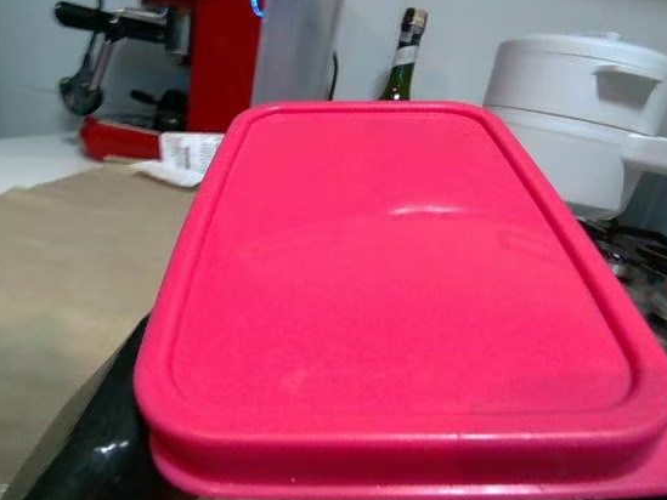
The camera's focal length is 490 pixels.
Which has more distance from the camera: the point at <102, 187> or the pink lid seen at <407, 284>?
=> The point at <102, 187> is farther.
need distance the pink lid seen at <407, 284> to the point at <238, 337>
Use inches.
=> 0.9 inches or so.
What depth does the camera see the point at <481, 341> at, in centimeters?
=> Maybe 6.0 centimeters.
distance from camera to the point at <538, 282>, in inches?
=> It's about 2.6 inches away.
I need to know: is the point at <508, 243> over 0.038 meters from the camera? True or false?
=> True.
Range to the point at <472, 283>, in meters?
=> Looks like 0.066 meters.
